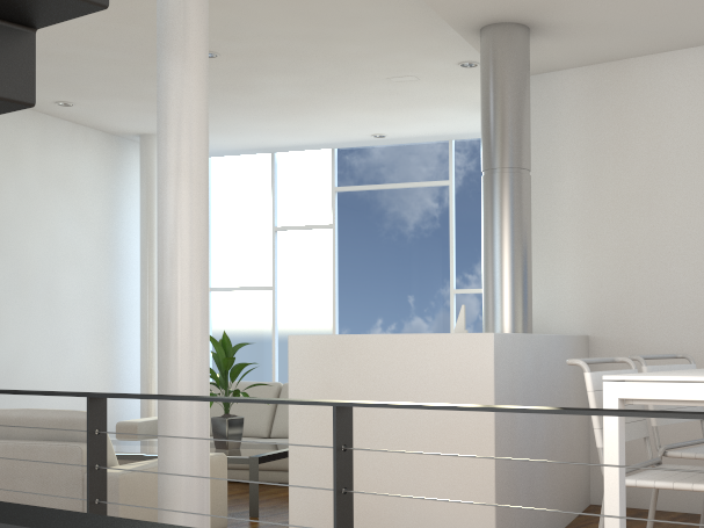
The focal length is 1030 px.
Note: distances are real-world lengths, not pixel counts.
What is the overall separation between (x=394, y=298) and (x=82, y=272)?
237 cm

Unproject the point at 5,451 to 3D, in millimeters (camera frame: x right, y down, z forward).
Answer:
(-1315, 718, 4006)

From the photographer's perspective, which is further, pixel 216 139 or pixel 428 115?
pixel 216 139

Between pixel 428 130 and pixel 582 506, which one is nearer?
pixel 582 506

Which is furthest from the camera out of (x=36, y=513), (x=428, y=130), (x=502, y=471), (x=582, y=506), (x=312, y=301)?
(x=312, y=301)

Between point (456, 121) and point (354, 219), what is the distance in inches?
55.5

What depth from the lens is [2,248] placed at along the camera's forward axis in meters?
6.89

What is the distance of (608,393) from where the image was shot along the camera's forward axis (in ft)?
7.95

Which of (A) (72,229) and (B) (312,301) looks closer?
(A) (72,229)

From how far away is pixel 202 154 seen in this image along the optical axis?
10.1 feet

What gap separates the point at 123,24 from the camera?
530 cm

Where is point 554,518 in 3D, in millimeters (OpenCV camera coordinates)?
(844, 1058, 4185)

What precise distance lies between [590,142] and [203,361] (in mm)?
2798

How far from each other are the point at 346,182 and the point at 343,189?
0.22ft

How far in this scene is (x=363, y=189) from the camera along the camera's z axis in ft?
27.5

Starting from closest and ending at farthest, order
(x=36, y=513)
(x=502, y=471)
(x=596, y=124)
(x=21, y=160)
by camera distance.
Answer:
(x=36, y=513), (x=502, y=471), (x=596, y=124), (x=21, y=160)

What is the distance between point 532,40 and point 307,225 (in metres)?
4.07

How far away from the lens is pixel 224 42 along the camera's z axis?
18.3 ft

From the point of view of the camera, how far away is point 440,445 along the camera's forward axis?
3.40 meters

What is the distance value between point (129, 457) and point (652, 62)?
3219 mm

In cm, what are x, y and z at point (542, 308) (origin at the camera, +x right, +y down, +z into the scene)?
(98, 23, 523)

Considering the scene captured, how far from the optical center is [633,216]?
494cm

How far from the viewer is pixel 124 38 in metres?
5.54
